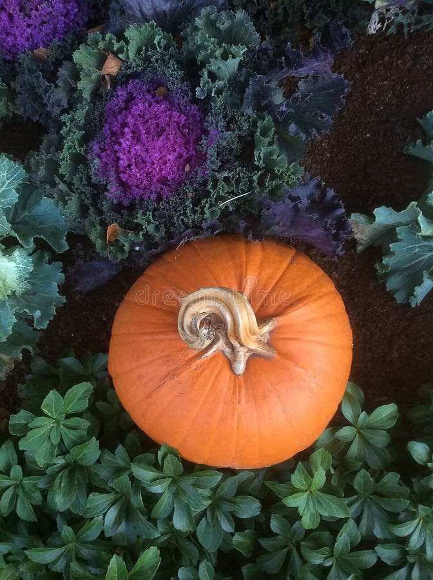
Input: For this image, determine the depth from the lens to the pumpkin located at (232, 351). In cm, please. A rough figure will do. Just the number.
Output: 83
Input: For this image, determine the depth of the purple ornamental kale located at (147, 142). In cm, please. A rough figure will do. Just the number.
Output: 92
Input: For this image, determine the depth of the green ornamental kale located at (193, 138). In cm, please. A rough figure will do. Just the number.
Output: 92
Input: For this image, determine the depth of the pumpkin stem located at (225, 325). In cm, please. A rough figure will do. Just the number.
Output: 81
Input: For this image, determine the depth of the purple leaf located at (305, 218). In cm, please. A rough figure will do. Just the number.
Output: 90
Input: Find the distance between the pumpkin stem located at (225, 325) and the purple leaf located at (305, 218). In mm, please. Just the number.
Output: 173
